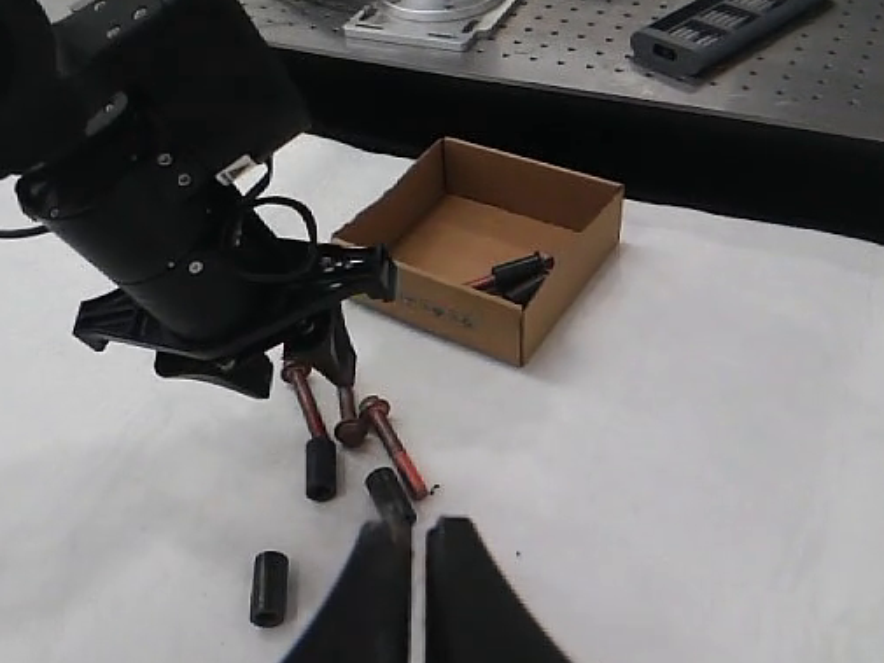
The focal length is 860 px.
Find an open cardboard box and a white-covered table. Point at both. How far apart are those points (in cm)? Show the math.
Open cardboard box: at (447, 307), depth ≈ 54.1 cm
White-covered table: at (753, 427), depth ≈ 49.5 cm
Difference in the image plane ≈ 18.7 cm
Depth difference = 54.1 - 49.5 = 4.6 cm
Straight-line distance = √(difference in the image plane² + depth difference²) = √(18.7² + 4.6²) = 19.3 cm
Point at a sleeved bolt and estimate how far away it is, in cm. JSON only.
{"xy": [517, 273], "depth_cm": 57.4}
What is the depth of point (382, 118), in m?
0.788
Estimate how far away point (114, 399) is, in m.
0.559
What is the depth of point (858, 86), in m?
0.639
